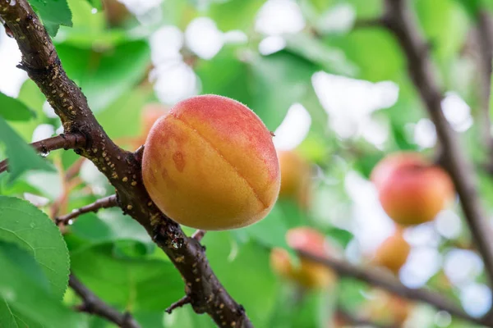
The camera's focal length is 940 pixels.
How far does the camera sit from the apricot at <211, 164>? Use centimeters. approximately 32.5 cm
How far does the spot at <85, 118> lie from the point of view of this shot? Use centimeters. approximately 32.4 cm
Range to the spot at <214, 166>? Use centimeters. approximately 32.5 cm
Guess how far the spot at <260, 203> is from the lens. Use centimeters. approximately 33.7 cm
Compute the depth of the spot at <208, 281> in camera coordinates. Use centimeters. approximately 36.7 cm
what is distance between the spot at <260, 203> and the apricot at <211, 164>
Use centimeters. approximately 2.5 cm
